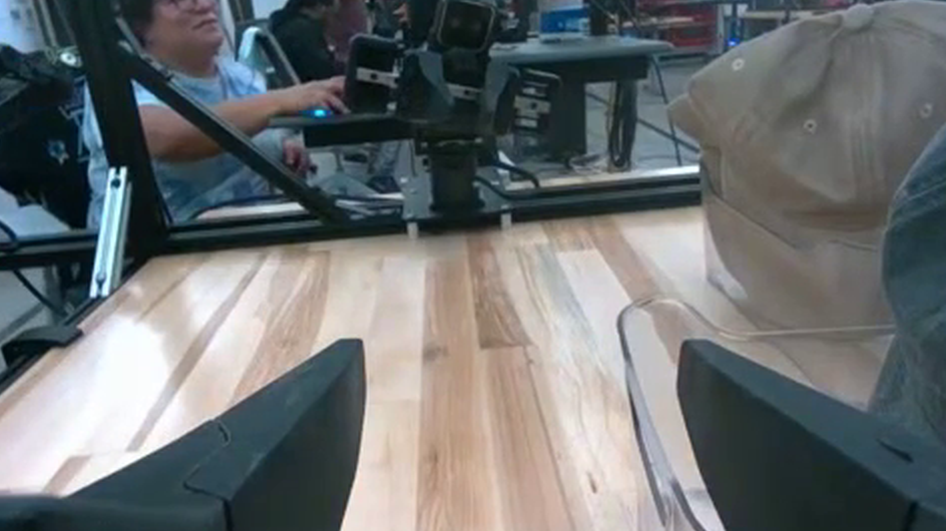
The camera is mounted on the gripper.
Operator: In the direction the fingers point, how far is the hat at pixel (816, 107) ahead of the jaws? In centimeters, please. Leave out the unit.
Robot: 34.0
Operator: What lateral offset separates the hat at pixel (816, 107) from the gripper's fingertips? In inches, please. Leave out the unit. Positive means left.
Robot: -8.8
